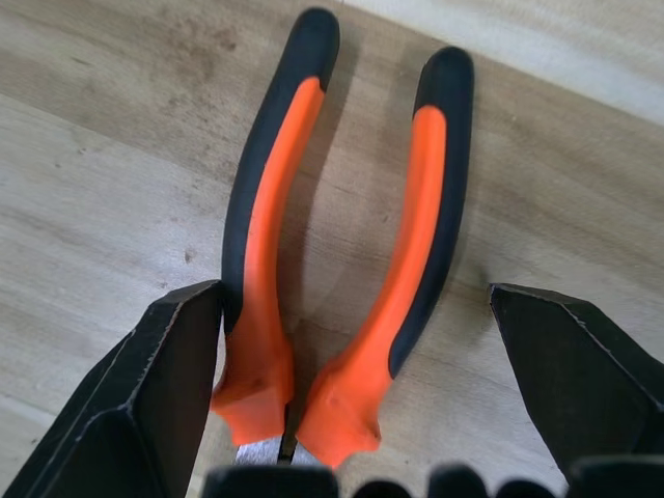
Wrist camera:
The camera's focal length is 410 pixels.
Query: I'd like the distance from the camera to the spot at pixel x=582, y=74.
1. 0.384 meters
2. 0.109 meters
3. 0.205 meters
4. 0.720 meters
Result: 2
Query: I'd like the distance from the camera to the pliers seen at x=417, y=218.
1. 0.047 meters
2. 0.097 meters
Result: 2
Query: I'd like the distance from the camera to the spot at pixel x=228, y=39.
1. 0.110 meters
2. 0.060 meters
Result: 1
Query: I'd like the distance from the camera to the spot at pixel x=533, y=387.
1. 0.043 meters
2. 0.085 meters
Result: 2
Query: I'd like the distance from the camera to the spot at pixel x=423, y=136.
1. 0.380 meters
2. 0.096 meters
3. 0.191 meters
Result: 2
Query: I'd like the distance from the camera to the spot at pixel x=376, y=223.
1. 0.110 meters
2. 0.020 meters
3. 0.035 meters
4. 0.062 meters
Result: 1
